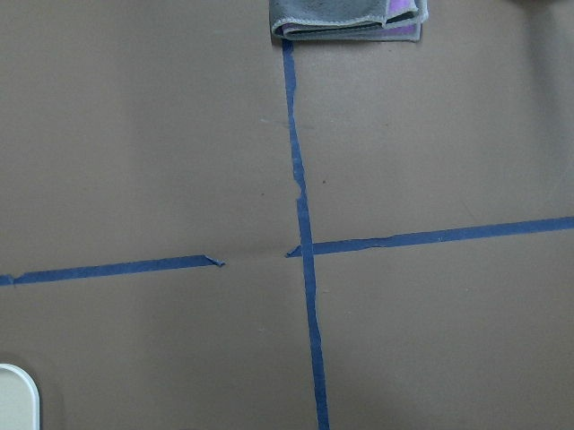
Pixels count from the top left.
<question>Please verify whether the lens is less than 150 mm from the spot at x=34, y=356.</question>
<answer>No.</answer>
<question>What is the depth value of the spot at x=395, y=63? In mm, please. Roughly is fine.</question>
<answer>364 mm.</answer>
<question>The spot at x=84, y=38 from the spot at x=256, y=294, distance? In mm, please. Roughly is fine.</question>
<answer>285 mm.</answer>
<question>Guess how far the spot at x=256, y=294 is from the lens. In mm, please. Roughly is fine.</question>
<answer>360 mm.</answer>
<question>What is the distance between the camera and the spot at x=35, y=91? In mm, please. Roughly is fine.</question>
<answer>385 mm.</answer>
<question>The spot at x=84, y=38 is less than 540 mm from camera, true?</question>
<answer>Yes.</answer>
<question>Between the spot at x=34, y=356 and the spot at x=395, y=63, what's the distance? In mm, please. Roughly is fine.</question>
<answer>413 mm.</answer>
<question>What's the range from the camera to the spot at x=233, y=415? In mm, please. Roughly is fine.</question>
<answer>354 mm.</answer>
